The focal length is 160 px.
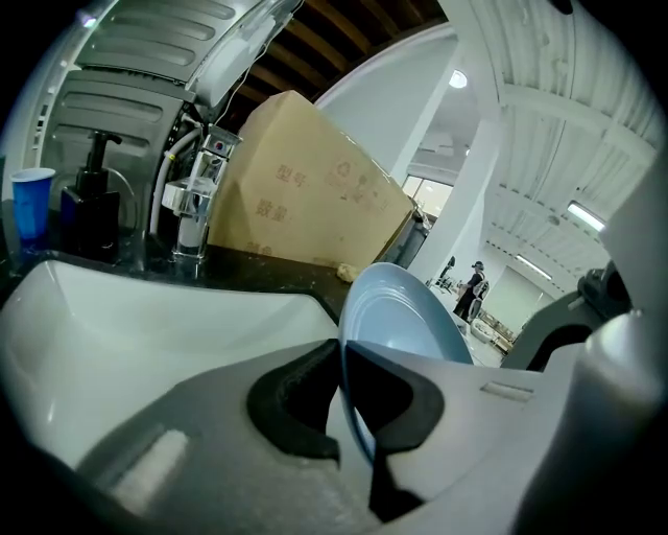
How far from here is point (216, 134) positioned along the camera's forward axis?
128 millimetres

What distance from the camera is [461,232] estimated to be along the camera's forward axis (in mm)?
1076

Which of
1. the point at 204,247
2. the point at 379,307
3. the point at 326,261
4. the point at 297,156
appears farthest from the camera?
the point at 326,261

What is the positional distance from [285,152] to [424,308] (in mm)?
321

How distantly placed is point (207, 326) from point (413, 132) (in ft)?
3.38

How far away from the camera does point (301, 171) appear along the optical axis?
0.27 meters

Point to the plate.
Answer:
(402, 312)

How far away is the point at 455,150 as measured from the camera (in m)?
3.11

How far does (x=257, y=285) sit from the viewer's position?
224mm

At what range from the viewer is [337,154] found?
27.6cm

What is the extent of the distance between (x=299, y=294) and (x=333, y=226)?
0.19m

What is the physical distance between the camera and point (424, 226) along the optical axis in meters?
1.40

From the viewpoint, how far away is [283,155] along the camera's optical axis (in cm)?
23.2

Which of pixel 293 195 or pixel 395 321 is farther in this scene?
pixel 293 195

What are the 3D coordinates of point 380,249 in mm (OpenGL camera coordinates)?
(167, 50, -574)

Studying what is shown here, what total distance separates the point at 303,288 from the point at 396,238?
1.482 feet

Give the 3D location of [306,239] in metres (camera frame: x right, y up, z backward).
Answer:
(-0.070, 0.054, -0.368)

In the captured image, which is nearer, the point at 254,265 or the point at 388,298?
the point at 388,298
